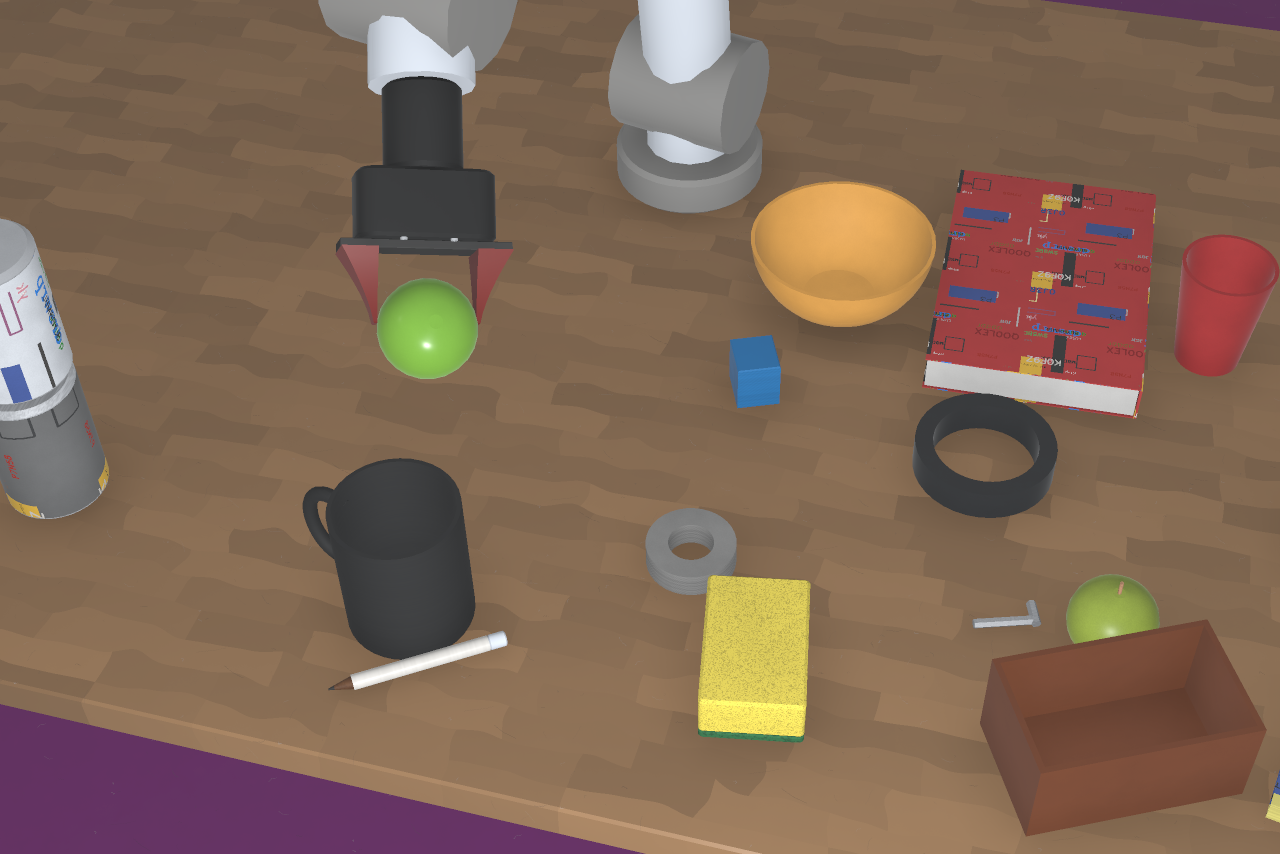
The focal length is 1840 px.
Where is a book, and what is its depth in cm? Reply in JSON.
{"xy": [1044, 294], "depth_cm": 142.8}
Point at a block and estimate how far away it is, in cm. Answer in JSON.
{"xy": [754, 371], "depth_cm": 136.4}
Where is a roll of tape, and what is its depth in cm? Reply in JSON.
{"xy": [977, 491], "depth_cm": 129.5}
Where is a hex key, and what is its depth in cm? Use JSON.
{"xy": [1012, 621], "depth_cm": 123.7}
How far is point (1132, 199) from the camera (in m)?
1.506
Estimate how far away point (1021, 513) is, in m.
1.311
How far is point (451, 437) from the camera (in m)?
1.376
